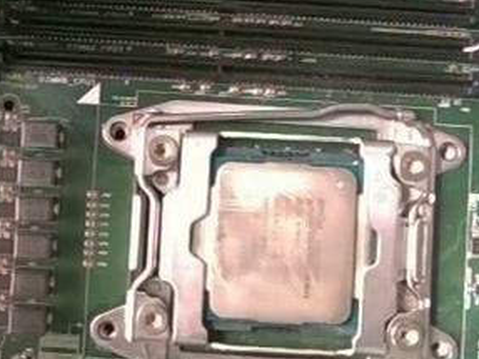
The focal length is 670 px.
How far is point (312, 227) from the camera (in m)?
0.18
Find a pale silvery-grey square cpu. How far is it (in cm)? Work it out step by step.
Pixel: (274, 242)
Edges: (271, 322), (280, 162)
Apparent span = √((280 - 271)² + (322 - 162)²) = 160 px
Real span ≈ 4.3 cm
Depth = focal length × real span / apparent span = 670 × 4.3 / 160 = 18.0 cm
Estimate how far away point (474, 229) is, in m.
0.19
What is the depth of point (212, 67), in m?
0.18
